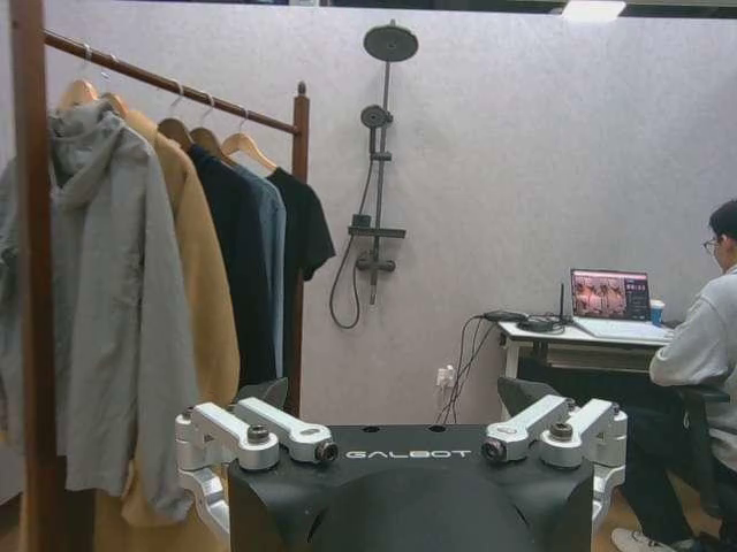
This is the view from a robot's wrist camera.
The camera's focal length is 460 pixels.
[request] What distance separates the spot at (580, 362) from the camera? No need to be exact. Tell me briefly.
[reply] 1.8 m, roughly.
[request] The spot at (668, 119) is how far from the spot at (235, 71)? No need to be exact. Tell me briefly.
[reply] Just about 2.1 m.
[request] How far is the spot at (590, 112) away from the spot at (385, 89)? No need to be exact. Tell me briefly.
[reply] It comes to 1.0 m.
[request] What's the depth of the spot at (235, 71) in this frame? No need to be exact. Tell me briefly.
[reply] Maybe 2.2 m.
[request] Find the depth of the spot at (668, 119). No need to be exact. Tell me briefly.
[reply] Its depth is about 2.1 m.
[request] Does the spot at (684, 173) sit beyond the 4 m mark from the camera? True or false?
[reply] False
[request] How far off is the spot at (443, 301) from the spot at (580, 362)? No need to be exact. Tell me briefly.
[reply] ~0.7 m
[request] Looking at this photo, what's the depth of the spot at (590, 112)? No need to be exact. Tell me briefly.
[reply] I'd estimate 2.1 m.
